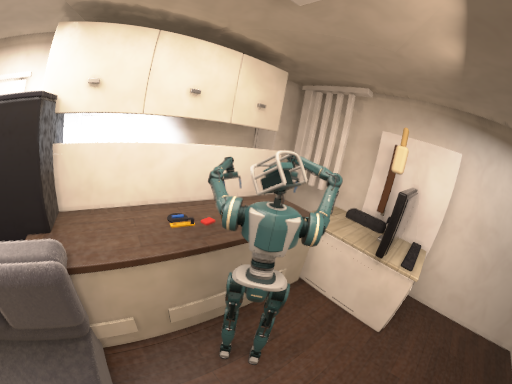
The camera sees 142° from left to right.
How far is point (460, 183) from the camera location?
1.711 meters

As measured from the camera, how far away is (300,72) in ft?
8.622

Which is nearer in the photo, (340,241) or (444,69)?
(444,69)

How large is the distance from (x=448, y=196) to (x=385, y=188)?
86.5cm

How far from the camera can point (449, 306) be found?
168.3 cm

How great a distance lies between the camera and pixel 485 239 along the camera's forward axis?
1.395m

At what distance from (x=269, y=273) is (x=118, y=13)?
2.399 metres

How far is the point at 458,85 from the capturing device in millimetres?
1115

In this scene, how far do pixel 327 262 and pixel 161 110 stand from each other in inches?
92.10

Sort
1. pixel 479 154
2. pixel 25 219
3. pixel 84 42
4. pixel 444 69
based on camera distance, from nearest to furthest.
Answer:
pixel 25 219 < pixel 84 42 < pixel 444 69 < pixel 479 154

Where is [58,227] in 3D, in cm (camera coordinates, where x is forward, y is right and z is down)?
(102.9, -147.3, 26.5)

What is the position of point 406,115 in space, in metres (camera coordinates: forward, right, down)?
(2.224, 2.104, -1.069)

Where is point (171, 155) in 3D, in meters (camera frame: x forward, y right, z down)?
(1.756, -0.768, -0.332)

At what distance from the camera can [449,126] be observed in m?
1.752

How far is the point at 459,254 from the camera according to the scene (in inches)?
66.62

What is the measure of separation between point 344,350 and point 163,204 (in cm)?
227.0

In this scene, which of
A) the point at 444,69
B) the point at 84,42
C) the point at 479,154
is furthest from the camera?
the point at 479,154

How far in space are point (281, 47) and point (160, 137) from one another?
69.37 inches

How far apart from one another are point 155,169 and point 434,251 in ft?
11.460

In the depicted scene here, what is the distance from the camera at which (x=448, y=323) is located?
155.2 centimetres

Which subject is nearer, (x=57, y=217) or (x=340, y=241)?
(x=57, y=217)

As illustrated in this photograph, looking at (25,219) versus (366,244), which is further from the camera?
(366,244)

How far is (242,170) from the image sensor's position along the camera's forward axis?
2.323 meters
